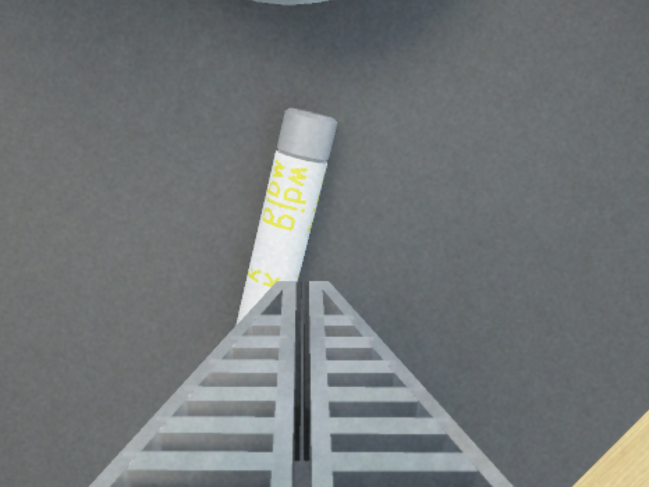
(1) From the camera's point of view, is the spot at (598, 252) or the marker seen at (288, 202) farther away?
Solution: The spot at (598, 252), by depth.
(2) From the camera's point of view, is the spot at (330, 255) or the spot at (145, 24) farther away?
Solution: The spot at (330, 255), by depth.
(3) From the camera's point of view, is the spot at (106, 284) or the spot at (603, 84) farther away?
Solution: The spot at (603, 84), by depth.
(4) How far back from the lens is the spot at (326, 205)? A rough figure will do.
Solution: Close to 15 cm.
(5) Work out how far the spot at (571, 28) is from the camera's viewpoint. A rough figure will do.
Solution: 16 cm from the camera.
